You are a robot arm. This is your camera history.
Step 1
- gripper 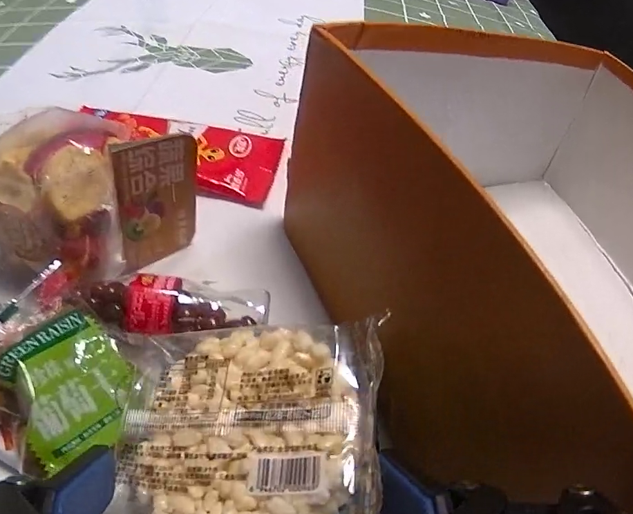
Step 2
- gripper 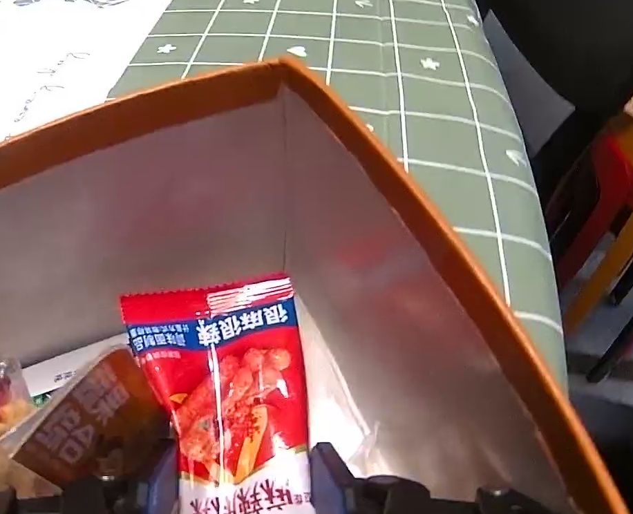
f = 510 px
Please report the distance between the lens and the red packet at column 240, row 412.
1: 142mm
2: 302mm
1

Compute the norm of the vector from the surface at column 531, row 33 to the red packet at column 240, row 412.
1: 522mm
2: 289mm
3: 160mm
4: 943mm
1

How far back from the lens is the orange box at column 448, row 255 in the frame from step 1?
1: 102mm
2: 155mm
2

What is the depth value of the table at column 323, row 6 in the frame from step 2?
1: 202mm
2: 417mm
2

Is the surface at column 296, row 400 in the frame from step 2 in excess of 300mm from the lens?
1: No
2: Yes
1

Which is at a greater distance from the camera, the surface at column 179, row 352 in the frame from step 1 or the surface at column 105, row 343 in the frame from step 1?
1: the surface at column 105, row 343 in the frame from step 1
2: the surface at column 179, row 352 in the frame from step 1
1

